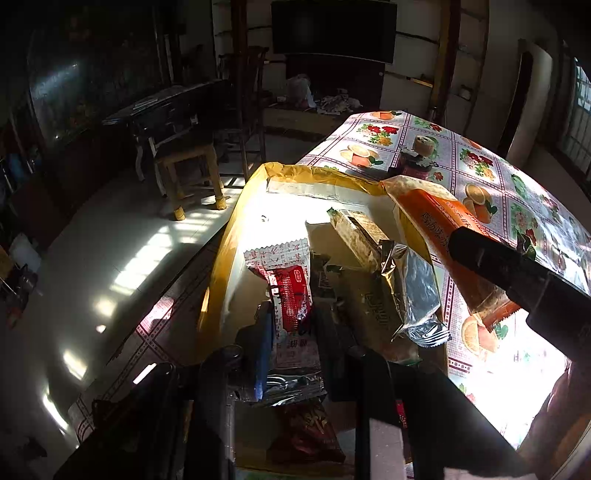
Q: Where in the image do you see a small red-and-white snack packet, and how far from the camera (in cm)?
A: (285,287), 11 centimeters
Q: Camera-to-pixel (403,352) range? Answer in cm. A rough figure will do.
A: Roughly 14 centimeters
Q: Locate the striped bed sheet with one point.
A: Striped bed sheet not visible
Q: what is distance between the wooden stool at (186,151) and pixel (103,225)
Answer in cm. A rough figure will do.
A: Roughly 104 centimeters
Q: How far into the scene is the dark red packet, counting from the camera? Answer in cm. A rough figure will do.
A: Roughly 11 centimeters
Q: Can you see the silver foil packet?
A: Yep
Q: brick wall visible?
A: Nope
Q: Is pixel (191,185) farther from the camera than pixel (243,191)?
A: Yep
